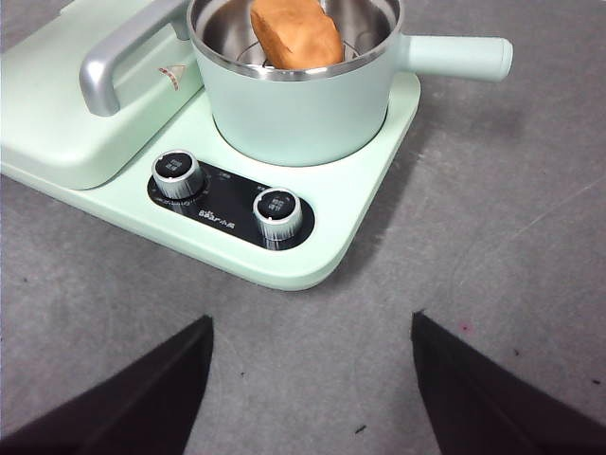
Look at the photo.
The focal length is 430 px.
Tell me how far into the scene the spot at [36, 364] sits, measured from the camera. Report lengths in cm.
About 30.8cm
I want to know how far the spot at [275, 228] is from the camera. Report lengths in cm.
About 29.0cm
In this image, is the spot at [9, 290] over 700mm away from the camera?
No
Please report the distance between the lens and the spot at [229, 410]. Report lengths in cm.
About 28.9cm
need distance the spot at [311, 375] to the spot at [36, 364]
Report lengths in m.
About 0.198m
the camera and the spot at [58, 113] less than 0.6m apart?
Yes
